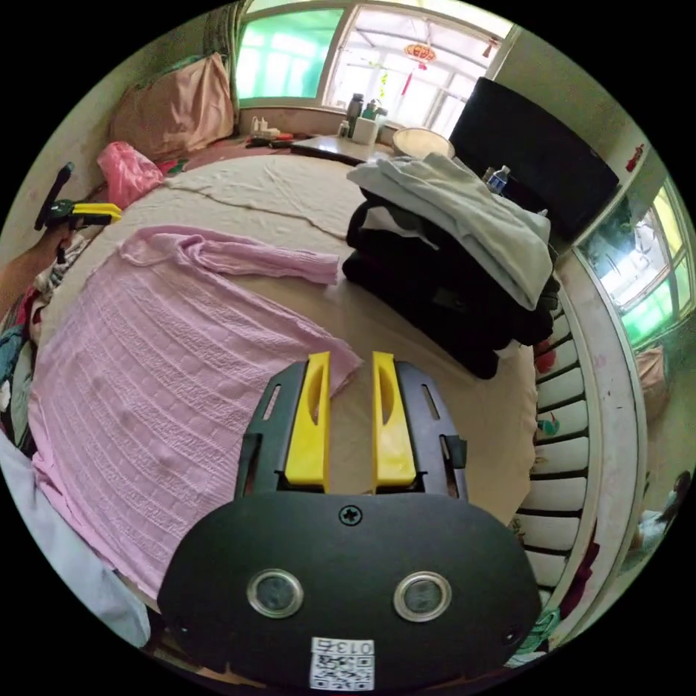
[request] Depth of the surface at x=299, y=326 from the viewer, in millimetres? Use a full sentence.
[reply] The z-distance from the camera to the surface at x=299, y=326 is 252 millimetres.
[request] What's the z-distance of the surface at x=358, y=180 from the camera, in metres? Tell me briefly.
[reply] The surface at x=358, y=180 sits 0.202 metres from the camera.
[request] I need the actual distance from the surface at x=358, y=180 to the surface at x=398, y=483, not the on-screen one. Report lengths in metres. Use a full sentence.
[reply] The segment joining the surface at x=358, y=180 and the surface at x=398, y=483 has a length of 0.282 metres.
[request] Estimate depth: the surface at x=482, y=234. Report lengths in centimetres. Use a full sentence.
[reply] Measured from the camera, the surface at x=482, y=234 is 17.8 centimetres away.
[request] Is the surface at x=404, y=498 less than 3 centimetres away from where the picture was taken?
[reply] nope
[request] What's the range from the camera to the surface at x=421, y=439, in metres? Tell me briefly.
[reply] The surface at x=421, y=439 is at a depth of 0.068 metres.
